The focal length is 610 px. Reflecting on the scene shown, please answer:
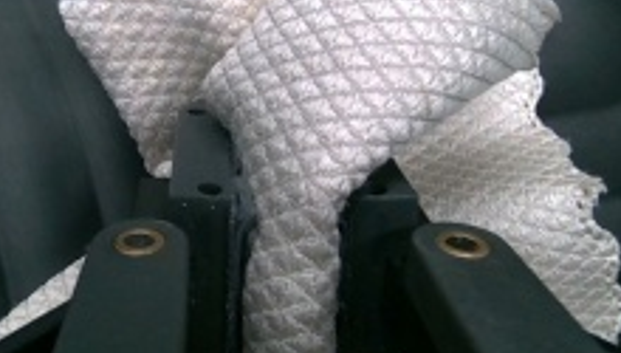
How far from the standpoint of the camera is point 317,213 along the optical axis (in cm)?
8.2

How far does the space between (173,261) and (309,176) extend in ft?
0.078

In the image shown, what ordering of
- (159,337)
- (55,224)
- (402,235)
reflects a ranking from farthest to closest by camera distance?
(55,224)
(402,235)
(159,337)

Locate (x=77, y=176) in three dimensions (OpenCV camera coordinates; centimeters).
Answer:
(-7.1, 0.0, 17.8)

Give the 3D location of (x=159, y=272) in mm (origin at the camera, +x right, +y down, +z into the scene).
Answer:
(-16, 10, 65)

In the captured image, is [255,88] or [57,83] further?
[57,83]

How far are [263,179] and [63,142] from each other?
0.114 meters

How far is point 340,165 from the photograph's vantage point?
0.083 meters

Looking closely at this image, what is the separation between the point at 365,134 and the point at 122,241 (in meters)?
0.035

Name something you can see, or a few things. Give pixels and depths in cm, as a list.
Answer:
- cloth (337, 21): 8.6 cm

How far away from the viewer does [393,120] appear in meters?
0.084

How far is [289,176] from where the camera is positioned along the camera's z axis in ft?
0.276

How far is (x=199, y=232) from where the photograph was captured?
0.079 meters

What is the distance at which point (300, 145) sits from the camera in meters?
0.084

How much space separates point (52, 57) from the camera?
176 millimetres

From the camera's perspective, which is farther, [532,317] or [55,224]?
[55,224]

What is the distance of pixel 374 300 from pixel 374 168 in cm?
1.7

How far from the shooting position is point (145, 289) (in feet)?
0.205
